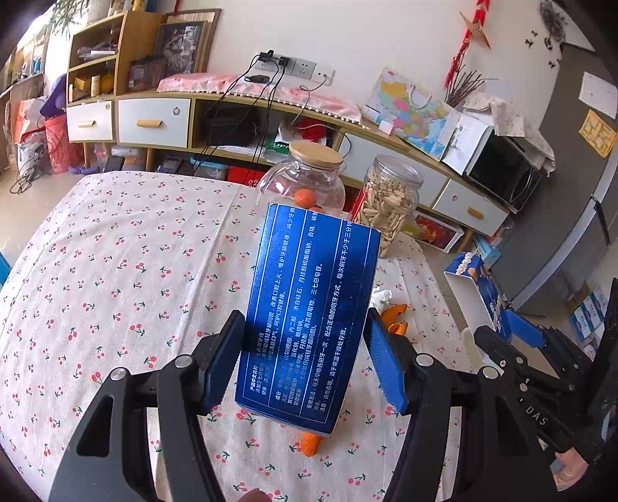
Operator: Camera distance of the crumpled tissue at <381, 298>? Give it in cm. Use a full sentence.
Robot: Seen from the camera, the crumpled tissue at <381, 298> lies at a depth of 29.1 centimetres.
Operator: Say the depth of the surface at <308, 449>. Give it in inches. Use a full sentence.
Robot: Seen from the camera, the surface at <308, 449> lies at a depth of 6.3 inches.
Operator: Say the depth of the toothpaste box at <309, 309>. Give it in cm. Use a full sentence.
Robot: The camera is separated from the toothpaste box at <309, 309> by 10.3 centimetres.
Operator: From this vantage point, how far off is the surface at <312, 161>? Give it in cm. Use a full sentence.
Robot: Along the camera's viewing axis, the surface at <312, 161> is 31.0 centimetres out.
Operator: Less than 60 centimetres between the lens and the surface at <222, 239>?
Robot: yes
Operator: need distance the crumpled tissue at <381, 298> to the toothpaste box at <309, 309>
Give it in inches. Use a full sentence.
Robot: The estimated distance from the toothpaste box at <309, 309> to the crumpled tissue at <381, 298> is 8.4 inches.
